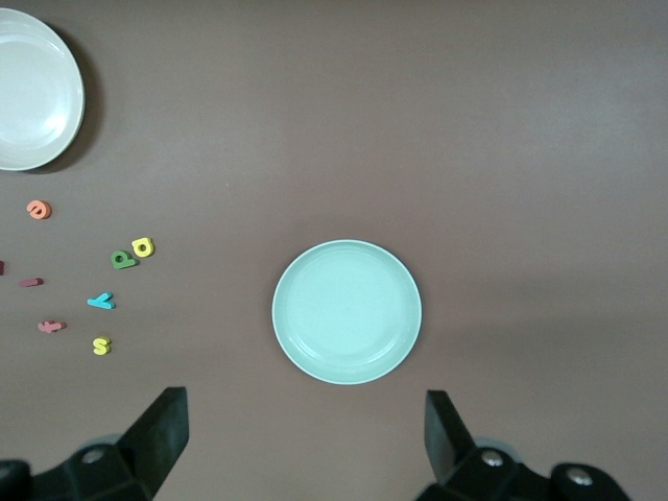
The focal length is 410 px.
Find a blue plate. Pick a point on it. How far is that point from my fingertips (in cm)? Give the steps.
Where the fingertips would meet: pixel (309, 399), depth ≈ 16.4 cm
Blue plate: pixel (347, 312), depth ≈ 55.5 cm
Ahead = object depth - fingertip depth = 55.5 - 16.4 = 39.1 cm
Right of the fingertips ≈ 2.5 cm
Down from the fingertips ≈ 2.3 cm
Total distance = √(ahead² + right² + down²) = √(39.1² + 2.5² + 2.3²) = 39.2 cm
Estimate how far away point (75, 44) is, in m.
0.527
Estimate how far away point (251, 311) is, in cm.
56.5
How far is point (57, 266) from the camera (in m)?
0.569
